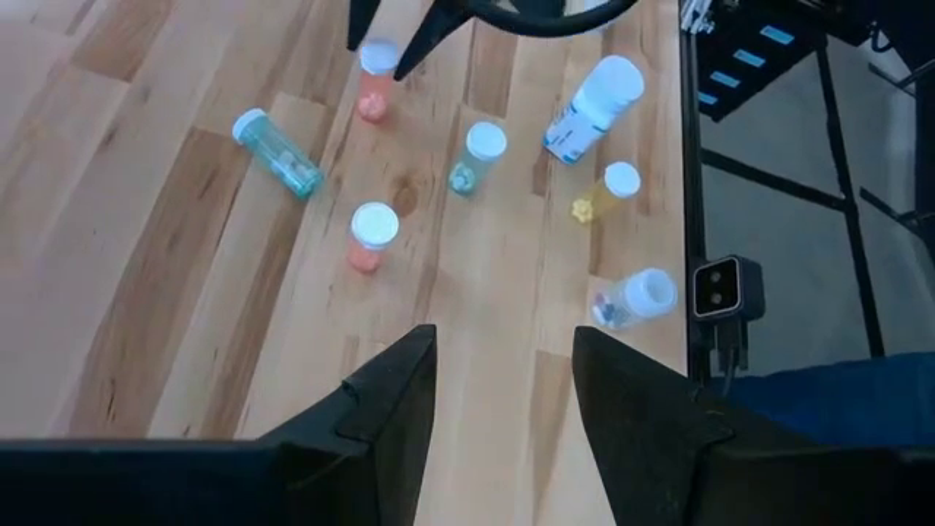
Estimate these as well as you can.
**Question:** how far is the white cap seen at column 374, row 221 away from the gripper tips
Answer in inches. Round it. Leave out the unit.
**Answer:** 7

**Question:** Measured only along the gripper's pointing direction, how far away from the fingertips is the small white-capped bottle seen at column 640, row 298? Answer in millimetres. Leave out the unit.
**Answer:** 198

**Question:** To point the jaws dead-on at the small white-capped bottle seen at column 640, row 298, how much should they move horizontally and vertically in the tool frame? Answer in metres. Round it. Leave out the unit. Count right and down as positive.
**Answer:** (0.10, 0.07)

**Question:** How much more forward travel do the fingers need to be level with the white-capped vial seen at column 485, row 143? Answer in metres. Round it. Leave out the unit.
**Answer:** 0.23

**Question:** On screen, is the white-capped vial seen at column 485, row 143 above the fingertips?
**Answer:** yes

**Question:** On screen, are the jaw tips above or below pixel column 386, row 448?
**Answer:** above

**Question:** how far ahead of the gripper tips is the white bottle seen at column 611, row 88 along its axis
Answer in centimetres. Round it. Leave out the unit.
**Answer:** 27

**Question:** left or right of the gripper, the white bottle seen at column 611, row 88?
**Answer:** right

